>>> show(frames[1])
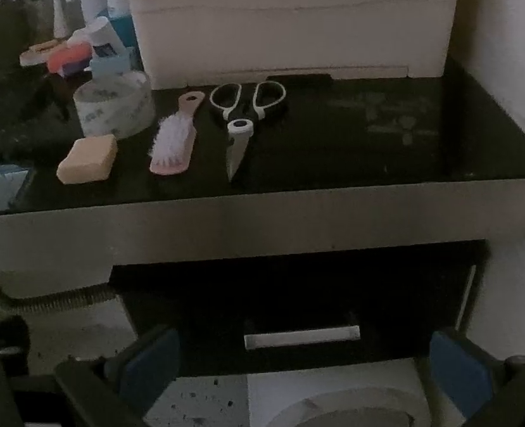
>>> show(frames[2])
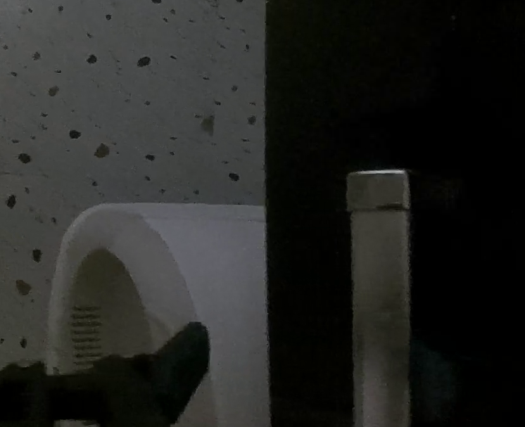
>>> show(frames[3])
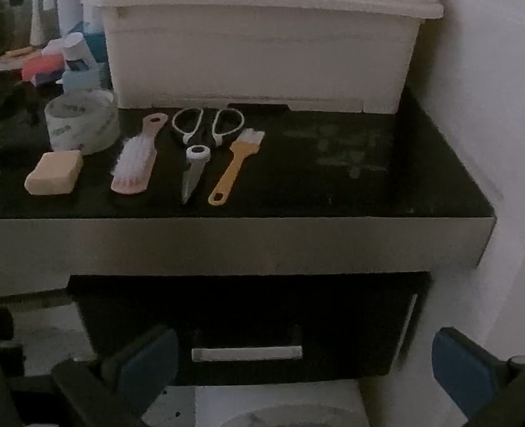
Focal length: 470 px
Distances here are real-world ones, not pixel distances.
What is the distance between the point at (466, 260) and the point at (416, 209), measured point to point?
8.9 centimeters.
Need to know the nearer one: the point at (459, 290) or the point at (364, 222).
The point at (364, 222).
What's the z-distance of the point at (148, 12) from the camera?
48.9 centimeters.
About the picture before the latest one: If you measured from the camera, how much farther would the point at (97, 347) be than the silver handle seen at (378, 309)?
29.7 centimeters.
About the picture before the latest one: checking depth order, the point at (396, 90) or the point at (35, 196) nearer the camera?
The point at (396, 90).
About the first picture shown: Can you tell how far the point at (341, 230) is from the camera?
40.4 centimeters.
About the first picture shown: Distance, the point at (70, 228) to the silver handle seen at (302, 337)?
31.2 centimeters.
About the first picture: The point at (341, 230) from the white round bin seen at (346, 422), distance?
45.7 centimeters.
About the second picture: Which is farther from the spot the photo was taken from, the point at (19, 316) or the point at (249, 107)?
The point at (249, 107).
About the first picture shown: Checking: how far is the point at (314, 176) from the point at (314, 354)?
31.3 centimeters.
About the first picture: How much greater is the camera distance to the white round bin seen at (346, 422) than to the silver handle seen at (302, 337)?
14.5 centimeters.
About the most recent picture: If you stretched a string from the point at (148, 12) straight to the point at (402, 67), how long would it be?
31.0 centimeters.
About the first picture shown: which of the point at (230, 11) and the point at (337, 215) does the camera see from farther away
The point at (230, 11).
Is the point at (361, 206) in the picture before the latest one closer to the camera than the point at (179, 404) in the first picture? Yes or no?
Yes.
